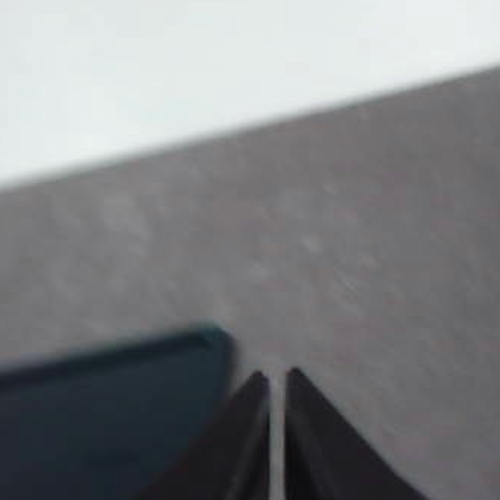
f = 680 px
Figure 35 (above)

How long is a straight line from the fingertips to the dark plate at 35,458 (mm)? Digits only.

296

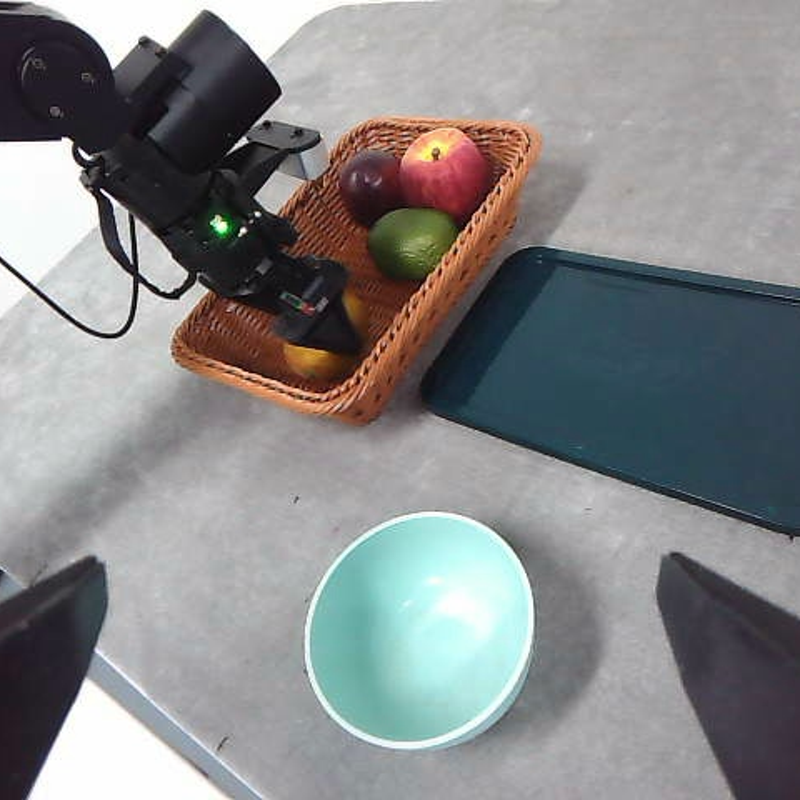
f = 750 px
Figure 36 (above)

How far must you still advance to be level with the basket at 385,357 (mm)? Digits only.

357

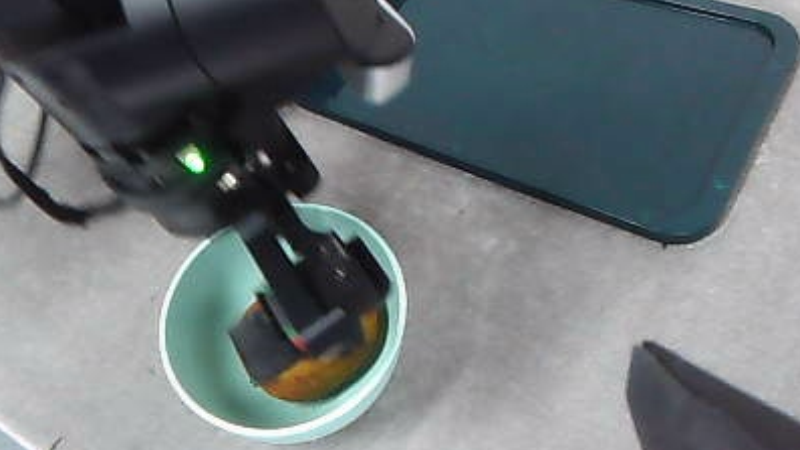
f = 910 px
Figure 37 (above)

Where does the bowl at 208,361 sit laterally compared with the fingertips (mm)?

43 left

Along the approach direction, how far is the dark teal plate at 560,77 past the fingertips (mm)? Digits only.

411

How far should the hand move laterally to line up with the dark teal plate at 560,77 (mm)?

157 right

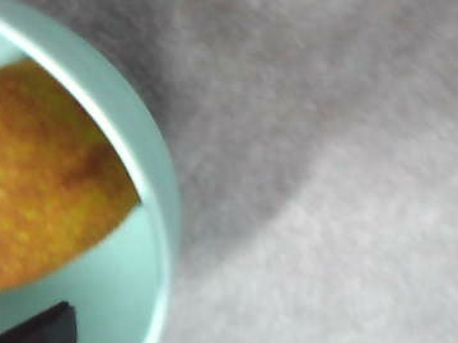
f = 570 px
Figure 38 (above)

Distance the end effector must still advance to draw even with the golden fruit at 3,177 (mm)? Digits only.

29

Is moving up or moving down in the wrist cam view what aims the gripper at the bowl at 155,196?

up

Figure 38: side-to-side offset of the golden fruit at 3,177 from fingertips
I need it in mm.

71 left

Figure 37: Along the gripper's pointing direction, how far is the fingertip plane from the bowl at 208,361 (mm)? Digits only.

279

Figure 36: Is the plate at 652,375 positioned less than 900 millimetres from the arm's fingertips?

Yes

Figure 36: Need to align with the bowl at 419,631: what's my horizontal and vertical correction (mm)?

21 right, then 205 down

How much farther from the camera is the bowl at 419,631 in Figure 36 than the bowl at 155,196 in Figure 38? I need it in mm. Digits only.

297

